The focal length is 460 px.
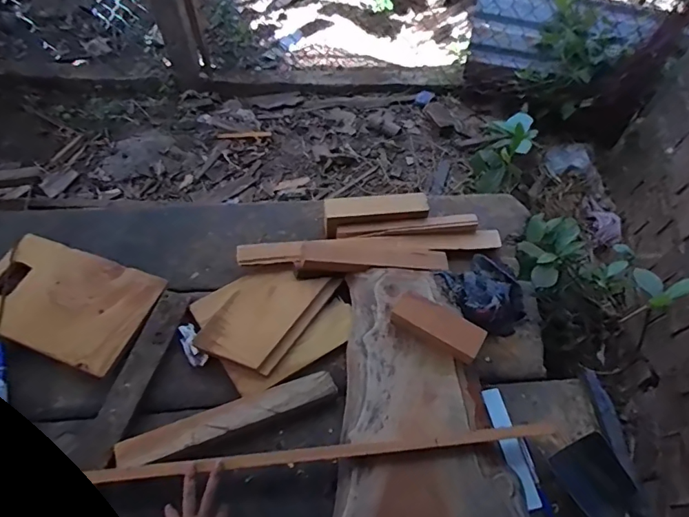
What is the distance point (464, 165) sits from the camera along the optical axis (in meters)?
1.895

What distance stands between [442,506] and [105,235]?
0.789 meters

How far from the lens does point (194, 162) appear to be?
6.035ft

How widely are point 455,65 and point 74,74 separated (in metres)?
1.818

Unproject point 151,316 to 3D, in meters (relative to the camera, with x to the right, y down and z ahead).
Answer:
(-0.341, 0.102, 0.838)

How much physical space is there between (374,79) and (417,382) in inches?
66.74

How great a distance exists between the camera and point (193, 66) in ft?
6.606

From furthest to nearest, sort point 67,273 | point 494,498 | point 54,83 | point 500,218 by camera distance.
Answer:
point 54,83, point 500,218, point 67,273, point 494,498

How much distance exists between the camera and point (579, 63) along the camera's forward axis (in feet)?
5.882

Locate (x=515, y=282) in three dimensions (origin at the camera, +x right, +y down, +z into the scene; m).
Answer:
(0.327, 0.046, 0.871)

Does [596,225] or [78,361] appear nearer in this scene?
[78,361]

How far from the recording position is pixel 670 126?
1553 millimetres

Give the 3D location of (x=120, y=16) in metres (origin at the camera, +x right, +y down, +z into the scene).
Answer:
(-1.034, -1.117, 2.193)

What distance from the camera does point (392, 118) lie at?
6.708 feet

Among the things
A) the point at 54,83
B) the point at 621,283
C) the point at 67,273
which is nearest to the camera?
the point at 67,273

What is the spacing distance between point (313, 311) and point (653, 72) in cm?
171.8

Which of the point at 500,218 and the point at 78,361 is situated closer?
the point at 78,361

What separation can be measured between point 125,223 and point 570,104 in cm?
177.7

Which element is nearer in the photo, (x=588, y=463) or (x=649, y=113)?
(x=588, y=463)

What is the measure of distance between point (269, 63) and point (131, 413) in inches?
79.41

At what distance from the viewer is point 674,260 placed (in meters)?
1.376

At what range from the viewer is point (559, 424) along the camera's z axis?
75.9cm

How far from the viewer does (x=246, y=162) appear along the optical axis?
1888 mm
